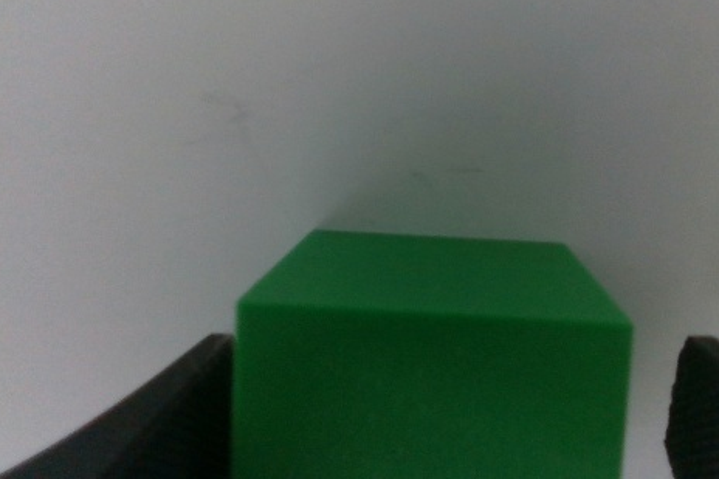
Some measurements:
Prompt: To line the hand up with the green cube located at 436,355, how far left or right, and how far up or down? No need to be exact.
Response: Adjust 0 inches left and 1 inch up.

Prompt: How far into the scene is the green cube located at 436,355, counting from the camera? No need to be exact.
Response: 3 inches.

